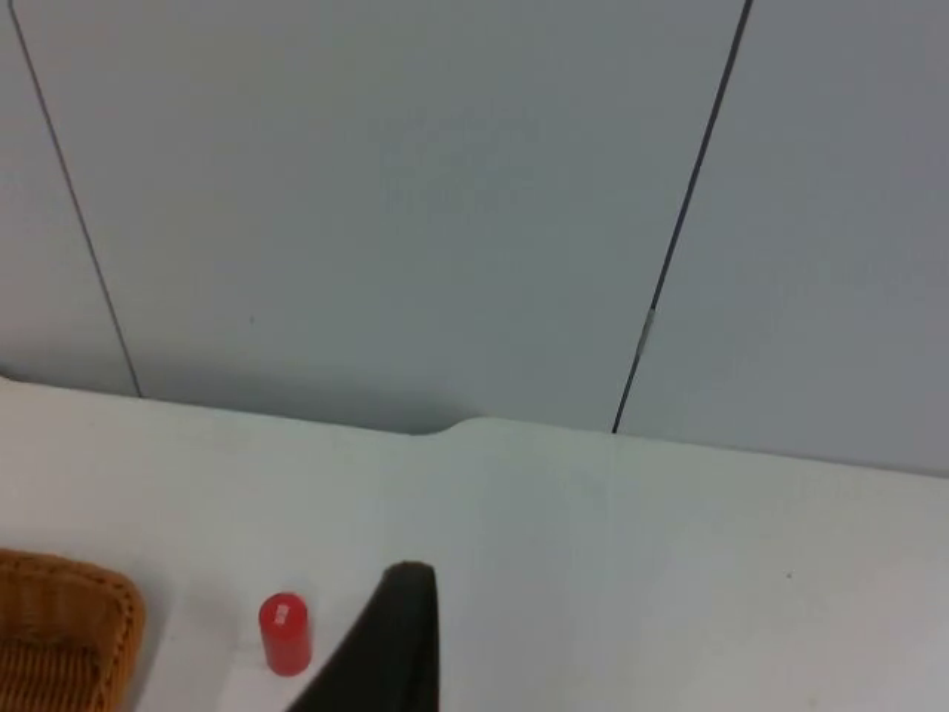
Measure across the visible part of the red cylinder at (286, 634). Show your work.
Physical size ≈ 2.9 cm
Edge pixels: (261, 639), (310, 631)
Size in pixels = sqrt((310 - 261)^2 + (639 - 631)^2) = 50 px
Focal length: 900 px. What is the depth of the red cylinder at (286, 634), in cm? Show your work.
Distance from the camera = focal length * physical size / size in pixels = 900 * 2.9 / 50 = 52.2 cm
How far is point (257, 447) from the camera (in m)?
0.71
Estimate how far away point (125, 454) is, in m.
0.70
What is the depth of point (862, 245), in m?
0.57
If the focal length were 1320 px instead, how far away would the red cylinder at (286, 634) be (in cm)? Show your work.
Distance from the camera = focal length * physical size / size in pixels = 1320 * 2.9 / 50 = 76.6 cm
